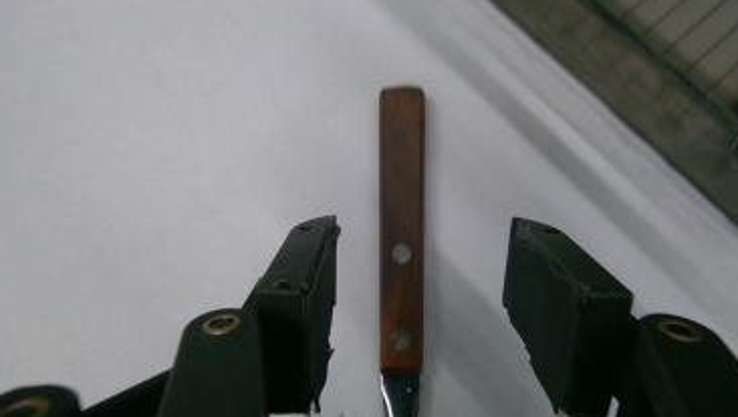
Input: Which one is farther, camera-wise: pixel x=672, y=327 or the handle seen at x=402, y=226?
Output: handle seen at x=402, y=226
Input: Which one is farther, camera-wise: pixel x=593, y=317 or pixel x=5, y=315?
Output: pixel x=5, y=315
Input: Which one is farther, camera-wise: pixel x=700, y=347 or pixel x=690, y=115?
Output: pixel x=690, y=115
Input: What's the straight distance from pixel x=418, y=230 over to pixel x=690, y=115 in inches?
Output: 4
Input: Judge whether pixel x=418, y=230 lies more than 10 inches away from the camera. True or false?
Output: False.
